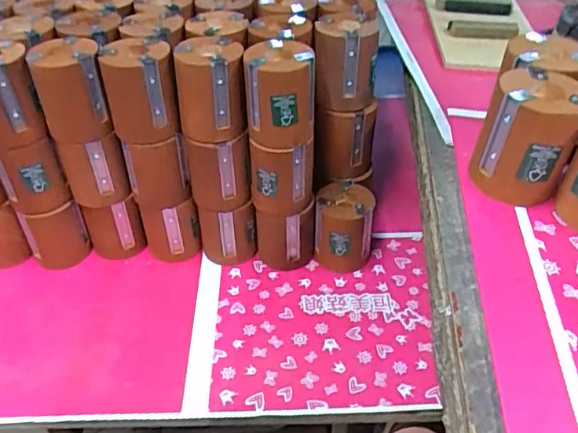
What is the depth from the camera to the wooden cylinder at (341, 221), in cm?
75.1
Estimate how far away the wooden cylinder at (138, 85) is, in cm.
64.4
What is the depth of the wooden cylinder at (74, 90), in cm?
64.6
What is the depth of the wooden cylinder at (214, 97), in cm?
64.6
